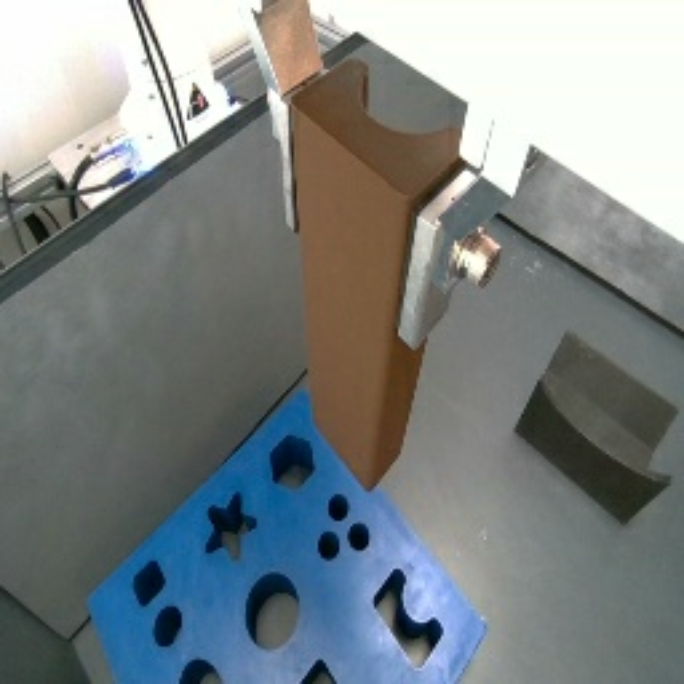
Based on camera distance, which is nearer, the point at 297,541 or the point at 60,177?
the point at 297,541

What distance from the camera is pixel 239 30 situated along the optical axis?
896 mm

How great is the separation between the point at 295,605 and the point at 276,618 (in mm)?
18

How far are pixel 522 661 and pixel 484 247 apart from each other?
0.357 m

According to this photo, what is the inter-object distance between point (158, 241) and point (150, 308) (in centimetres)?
5.0

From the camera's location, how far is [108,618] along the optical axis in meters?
0.332

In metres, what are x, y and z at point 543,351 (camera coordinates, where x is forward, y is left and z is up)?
(0.509, -0.256, -0.006)

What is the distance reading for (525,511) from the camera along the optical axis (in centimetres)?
41.7

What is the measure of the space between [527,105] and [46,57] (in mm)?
841

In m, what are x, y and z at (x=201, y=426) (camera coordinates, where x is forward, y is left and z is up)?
(0.427, 0.135, -0.062)

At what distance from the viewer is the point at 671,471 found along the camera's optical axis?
1.421ft

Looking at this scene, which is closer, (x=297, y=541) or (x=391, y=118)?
(x=297, y=541)

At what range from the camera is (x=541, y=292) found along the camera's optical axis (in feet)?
1.814

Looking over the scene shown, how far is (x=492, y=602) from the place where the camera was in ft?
1.241

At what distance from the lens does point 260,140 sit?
461 millimetres

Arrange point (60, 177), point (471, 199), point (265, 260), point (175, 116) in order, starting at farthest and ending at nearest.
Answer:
1. point (60, 177)
2. point (175, 116)
3. point (265, 260)
4. point (471, 199)

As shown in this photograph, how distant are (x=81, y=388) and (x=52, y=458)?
0.162 ft

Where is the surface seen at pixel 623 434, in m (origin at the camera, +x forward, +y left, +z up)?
(0.447, -0.312, -0.072)

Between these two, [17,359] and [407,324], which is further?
[17,359]

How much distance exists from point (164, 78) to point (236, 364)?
298 mm

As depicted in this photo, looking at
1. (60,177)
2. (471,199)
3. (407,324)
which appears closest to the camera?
(471,199)

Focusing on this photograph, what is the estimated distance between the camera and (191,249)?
42.1 cm

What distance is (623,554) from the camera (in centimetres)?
39.6
